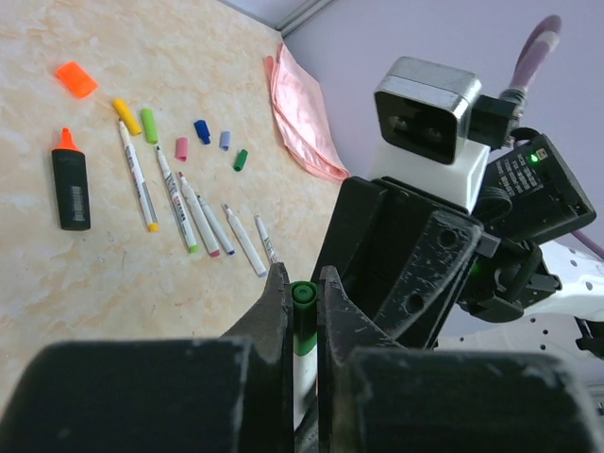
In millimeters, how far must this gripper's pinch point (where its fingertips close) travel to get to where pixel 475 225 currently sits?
81

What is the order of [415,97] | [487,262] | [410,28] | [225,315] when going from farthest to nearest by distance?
[410,28] → [225,315] → [487,262] → [415,97]

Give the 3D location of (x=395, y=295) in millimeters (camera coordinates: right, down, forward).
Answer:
(41, 32, 171)

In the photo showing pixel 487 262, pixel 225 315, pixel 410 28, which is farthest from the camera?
pixel 410 28

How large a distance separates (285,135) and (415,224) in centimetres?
56.2

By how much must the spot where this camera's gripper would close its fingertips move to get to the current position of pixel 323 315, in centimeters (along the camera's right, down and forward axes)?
(0.3, 0.3, -5.5)

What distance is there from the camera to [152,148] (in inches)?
17.08

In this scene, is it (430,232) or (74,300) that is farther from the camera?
(74,300)

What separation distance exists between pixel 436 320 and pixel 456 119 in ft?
0.32

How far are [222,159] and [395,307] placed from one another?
1.385 feet

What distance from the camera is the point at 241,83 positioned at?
25.61 inches

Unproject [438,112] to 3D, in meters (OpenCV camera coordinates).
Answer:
(0.056, -0.048, 0.155)

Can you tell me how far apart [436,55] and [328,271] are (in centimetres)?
81.0

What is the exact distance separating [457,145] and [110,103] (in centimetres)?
38.8

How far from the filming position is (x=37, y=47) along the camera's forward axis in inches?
14.11

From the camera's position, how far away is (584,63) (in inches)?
26.42

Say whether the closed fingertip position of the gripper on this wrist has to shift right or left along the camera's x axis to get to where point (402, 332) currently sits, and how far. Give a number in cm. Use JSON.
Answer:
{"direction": "right", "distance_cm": 4.4}

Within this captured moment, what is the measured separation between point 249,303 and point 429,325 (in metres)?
0.33

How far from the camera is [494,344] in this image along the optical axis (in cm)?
51.3

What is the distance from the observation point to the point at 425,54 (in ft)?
2.62

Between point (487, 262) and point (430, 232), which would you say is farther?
point (487, 262)

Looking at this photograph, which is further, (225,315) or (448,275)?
(225,315)

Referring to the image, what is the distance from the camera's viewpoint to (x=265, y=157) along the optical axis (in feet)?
2.08

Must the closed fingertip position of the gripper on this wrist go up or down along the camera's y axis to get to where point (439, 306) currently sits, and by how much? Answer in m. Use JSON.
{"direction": "down", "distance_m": 0.019}

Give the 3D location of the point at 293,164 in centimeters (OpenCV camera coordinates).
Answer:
(-2.5, -12.0, 70.7)

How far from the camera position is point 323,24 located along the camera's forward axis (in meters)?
0.89

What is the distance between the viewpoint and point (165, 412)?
3.1 cm
